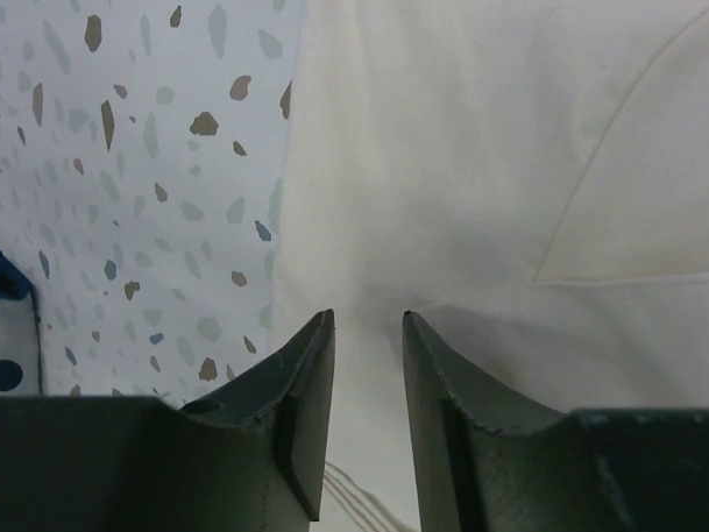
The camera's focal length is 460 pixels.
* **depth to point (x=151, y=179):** 9.7 inches
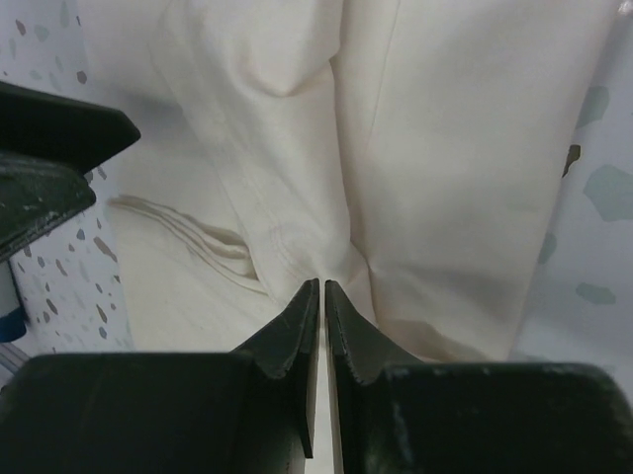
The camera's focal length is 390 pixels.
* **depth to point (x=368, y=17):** 5.3 inches
